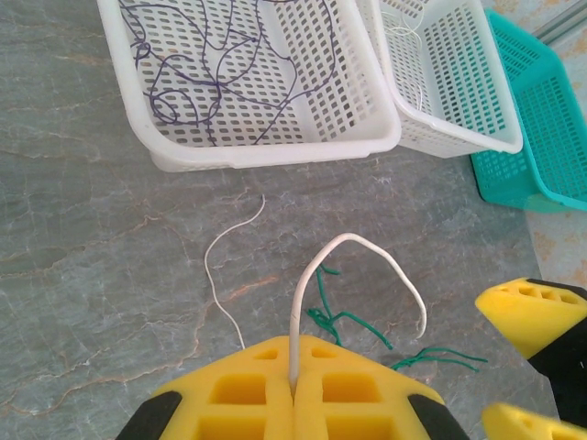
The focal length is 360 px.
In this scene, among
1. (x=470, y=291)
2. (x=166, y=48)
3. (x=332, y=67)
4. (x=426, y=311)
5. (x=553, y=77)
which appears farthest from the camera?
(x=553, y=77)

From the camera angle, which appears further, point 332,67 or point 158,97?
point 332,67

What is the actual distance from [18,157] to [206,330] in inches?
8.09

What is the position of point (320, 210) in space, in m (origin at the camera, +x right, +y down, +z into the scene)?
(0.037, -0.012, 0.420)

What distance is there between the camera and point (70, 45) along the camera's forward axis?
1.083ft

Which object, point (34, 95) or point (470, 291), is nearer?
point (34, 95)

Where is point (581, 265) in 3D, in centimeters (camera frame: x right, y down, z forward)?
(53.7, 8.2, 65.7)

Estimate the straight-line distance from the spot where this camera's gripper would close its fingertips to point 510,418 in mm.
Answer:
135

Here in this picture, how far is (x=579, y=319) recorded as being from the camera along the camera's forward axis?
0.749 ft

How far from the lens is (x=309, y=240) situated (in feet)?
1.31

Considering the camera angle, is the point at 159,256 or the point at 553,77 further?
the point at 553,77

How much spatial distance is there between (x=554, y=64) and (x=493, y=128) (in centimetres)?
33.3

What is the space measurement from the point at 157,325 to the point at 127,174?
0.442 feet

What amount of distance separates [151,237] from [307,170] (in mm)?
197

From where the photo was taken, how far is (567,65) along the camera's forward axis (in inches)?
27.96

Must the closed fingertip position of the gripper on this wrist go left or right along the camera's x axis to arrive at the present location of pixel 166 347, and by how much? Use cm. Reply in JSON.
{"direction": "left", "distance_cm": 10.1}

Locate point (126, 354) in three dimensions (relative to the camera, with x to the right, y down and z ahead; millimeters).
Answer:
(-126, 103, 277)

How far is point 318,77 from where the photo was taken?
425mm

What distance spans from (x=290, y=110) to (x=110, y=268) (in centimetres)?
27.0

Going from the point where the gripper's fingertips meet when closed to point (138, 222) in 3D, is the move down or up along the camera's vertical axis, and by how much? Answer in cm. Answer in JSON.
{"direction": "up", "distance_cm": 3.4}

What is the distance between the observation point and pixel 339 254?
0.41m

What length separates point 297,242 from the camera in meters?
0.39

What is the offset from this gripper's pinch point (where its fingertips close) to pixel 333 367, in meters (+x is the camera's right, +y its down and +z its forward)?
(0.008, -0.005, -0.019)

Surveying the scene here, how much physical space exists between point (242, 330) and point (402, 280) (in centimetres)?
22.2

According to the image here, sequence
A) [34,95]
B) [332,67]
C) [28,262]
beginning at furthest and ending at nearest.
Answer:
1. [332,67]
2. [34,95]
3. [28,262]

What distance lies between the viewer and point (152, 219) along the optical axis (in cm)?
31.9

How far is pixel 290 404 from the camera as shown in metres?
0.06
